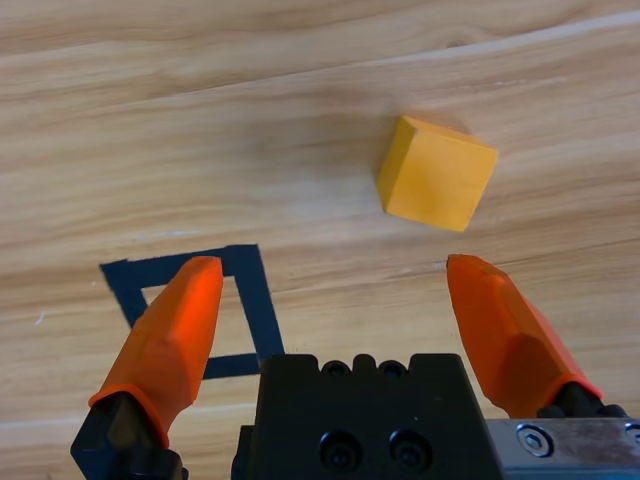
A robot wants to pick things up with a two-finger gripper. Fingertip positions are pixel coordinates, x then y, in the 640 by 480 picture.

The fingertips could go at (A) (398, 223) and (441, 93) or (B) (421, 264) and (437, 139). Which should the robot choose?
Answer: A

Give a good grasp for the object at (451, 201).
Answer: [[415, 228], [437, 90]]

